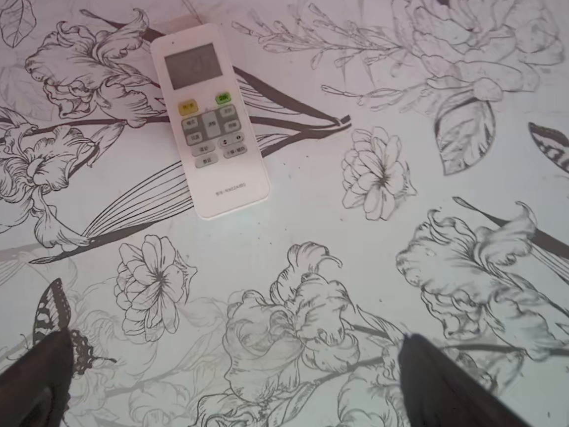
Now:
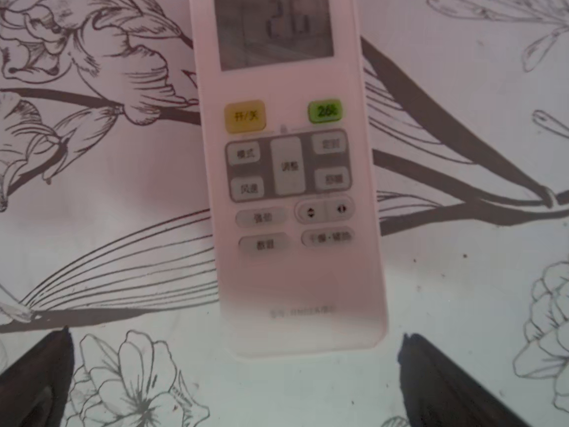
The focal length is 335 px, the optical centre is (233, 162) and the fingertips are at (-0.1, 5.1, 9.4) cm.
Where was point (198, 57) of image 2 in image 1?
[162, 86]
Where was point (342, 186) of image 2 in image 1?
[237, 128]
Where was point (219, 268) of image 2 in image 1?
[188, 178]
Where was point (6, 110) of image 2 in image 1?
[63, 134]
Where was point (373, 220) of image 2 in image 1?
[254, 140]
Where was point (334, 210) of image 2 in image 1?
[235, 138]
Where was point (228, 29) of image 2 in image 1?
[173, 72]
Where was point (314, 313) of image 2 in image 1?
[236, 188]
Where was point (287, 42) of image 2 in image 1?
[201, 73]
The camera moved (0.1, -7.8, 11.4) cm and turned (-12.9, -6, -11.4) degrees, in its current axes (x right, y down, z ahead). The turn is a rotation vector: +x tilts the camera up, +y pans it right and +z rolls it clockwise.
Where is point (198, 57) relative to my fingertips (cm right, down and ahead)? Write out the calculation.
Same point in image 1: (162, 86)
Lens distortion: small
With the camera's turn undone = (162, 86) rotated by (12.9, 6, 11.4) degrees = (219, -7)
Parallax in y = -7 − 57 = -64 px
Pixels from centre = -7 − 162 = -169 px
Depth = (focal length × move down − pixels from centre × move ahead) ÷ parallax = (335 × (-7.8) − (-169) × 11.4) ÷ (-64) = (-2613 − (-1926.6)) ÷ (-64) = -686.4 ÷ (-64) = 10.7 cm
Right of the camera ≈ -1.1 cm
Down from the camera ≈ -3.1 cm
Offset = (right, down, depth) − fingertips = (-1.1, -3.1, 10.7) − (-0.1, 5.1, 9.4) = (-1.0, -8.2, 1.3) cm
Between the fingers? no
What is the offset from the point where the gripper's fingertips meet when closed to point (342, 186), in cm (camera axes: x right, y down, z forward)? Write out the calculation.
Same point in image 1: (237, 128)
Lens distortion: small
With the camera's turn undone = (237, 128) rotated by (12.9, 6, 11.4) degrees = (288, 54)
Parallax in y = 54 − 186 = -132 px
Pixels from centre = 54 − 162 = -108 px
Depth = (focal length × move down − pixels from centre × move ahead) ÷ parallax = (335 × (-7.8) − (-108) × 11.4) ÷ (-132) = (-2613 − (-1231.2)) ÷ (-132) = -1381.8 ÷ (-132) = 10.5 cm
Right of the camera = (x − centre x) × depth ÷ focal length = (342 − 233) × 10.5 ÷ 335 = 3.4 cm
Down from the camera = (y − centre y) × depth ÷ focal length = (186 − 162) × 10.5 ÷ 335 = 0.8 cm
Offset = (right, down, depth) − fingertips = (3.4, 0.8, 10.5) − (-0.1, 5.1, 9.4) = (3.5, -4.3, 1.1) cm
Between the fingers? no
